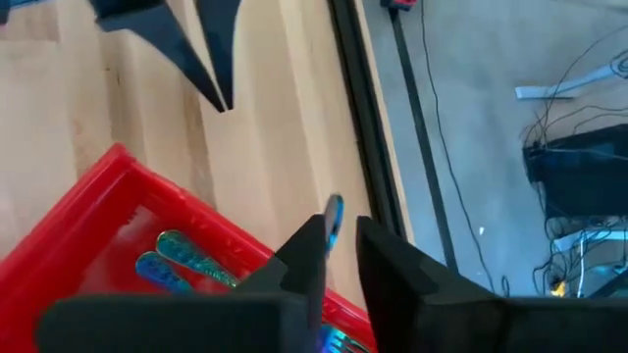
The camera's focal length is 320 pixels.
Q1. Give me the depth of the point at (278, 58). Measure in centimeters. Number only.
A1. 29.4

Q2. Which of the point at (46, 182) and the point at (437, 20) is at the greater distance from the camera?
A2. point at (437, 20)

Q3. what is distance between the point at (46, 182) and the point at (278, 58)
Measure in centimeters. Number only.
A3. 20.1

